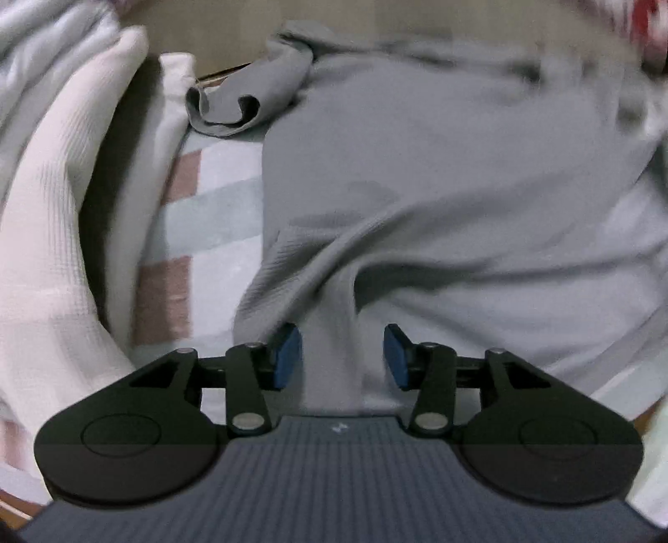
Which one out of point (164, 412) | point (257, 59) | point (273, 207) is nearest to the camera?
point (164, 412)

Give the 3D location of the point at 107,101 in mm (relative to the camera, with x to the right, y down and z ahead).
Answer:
(-202, -137, 182)

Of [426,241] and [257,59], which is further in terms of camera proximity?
[257,59]

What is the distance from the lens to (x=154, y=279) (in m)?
0.247

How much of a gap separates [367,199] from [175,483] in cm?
23.6

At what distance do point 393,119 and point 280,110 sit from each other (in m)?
0.129

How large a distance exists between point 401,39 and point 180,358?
0.535 metres

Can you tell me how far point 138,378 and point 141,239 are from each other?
0.216 meters

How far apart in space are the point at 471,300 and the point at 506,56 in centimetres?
51.4

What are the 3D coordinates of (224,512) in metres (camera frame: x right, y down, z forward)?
(-0.020, 0.042, 0.037)

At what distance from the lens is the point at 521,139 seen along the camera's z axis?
0.288 meters

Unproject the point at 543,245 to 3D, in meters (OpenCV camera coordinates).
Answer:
(0.157, -0.013, 0.209)

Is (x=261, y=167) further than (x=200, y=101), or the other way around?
(x=200, y=101)

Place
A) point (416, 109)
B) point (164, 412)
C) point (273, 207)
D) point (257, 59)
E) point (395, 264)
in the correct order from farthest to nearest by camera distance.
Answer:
point (257, 59) → point (416, 109) → point (273, 207) → point (395, 264) → point (164, 412)

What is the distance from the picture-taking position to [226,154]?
0.319 metres

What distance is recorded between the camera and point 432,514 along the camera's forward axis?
1.48 inches

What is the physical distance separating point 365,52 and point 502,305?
17.40 inches

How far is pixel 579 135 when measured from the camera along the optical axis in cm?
28.8

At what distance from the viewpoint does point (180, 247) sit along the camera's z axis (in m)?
0.263

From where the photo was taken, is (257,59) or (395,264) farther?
(257,59)

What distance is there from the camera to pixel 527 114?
31.6cm

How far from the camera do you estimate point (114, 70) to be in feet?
0.635

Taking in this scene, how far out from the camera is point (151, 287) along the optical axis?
0.243 meters
